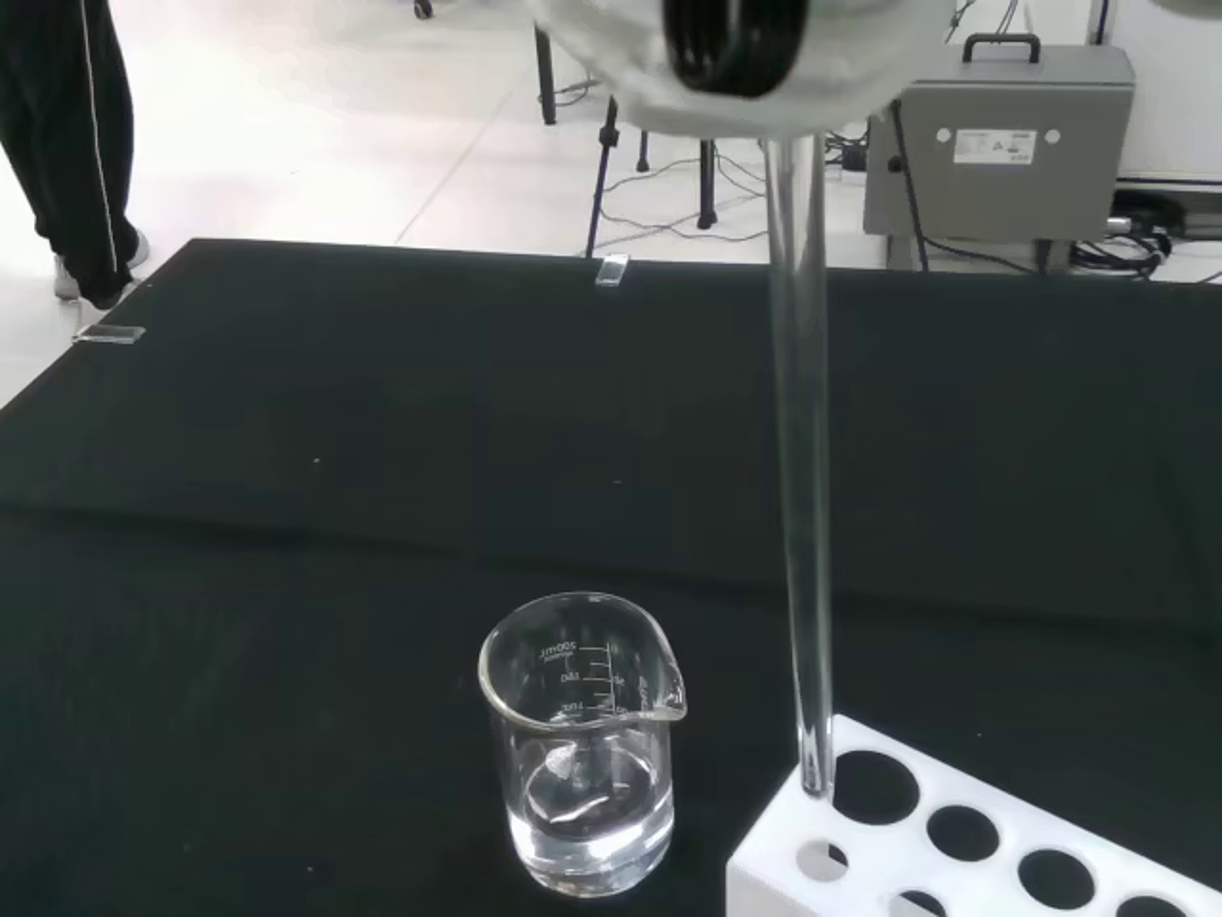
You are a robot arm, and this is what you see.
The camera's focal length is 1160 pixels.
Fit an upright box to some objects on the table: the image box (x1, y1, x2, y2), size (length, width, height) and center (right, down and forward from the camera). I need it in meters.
- glass beaker: [479, 592, 685, 898]; [0.066, 0.066, 0.099]; [-0.009, 0.109, 0.437] m

